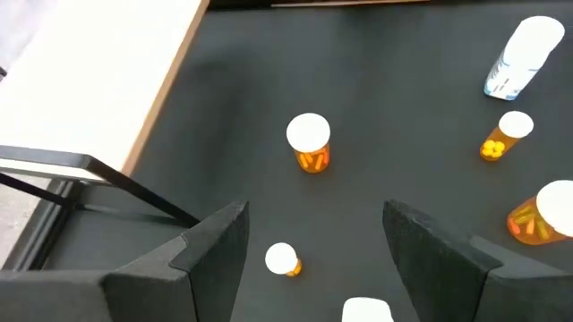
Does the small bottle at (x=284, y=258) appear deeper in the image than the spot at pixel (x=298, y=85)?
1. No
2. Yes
1
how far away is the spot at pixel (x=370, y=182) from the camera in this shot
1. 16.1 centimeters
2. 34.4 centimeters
2
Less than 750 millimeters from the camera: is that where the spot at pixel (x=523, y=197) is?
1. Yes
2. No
1
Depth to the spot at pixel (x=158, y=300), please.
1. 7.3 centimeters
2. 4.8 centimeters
2
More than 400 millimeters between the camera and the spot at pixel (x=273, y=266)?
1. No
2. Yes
1
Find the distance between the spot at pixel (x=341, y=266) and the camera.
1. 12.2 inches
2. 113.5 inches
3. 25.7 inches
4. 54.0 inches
1
